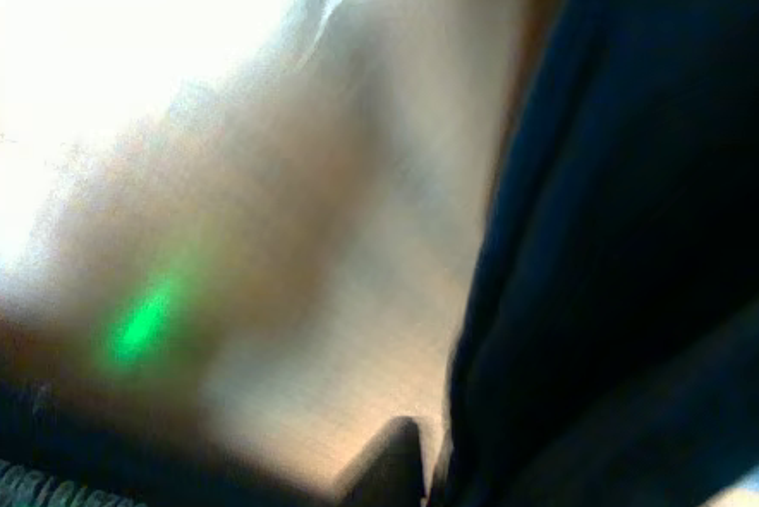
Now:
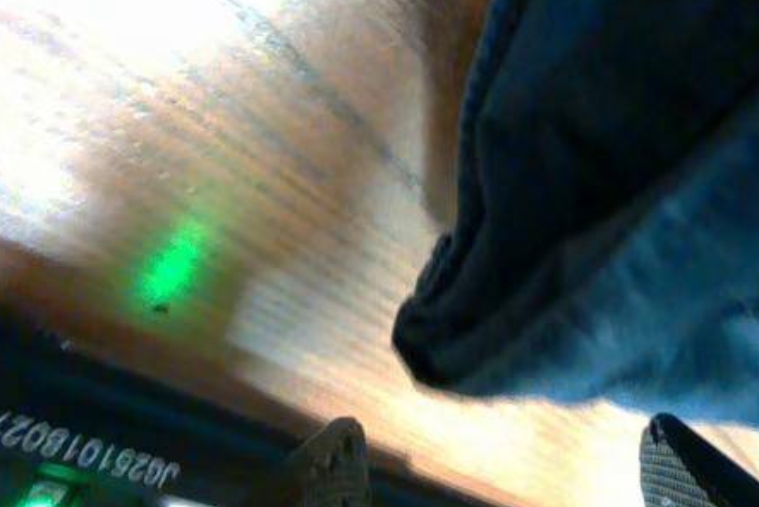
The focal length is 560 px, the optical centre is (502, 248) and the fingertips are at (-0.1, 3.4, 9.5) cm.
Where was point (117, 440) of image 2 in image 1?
[84, 490]
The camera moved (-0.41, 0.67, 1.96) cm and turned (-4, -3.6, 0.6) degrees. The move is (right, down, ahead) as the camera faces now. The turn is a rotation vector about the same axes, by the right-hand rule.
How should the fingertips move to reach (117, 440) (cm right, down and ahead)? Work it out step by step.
Match in image 1: (84, 490)
Lens distortion: small
Corrected for the turn = (84, 490) rotated by (4, 3.6, -0.6) degrees = (149, 440)
Parallax in x = 149 - 117 = 32 px
Pixels from centre = 149 - 502 = -353 px
Depth = (focal length · move right - pixels from centre · move ahead) / parallax = (560 · (-0.41) - (-353) · 1.96) / 32 = (-229.6 - (-691.88)) / 32 = 462.28 / 32 = 14.4 cm
Right of the camera = (x - centre x) · depth / focal length = (117 - 502) · 14.4 / 560 = -9.9 cm
Down from the camera = (y - centre y) · depth / focal length = (440 - 248) · 14.4 / 560 = 4.9 cm
Offset = (right, down, depth) - fingertips = (-9.9, 4.9, 14.4) - (-0.1, 3.4, 9.5) = (-9.8, 1.5, 4.9) cm
Would closing now pinch that exact spot? no
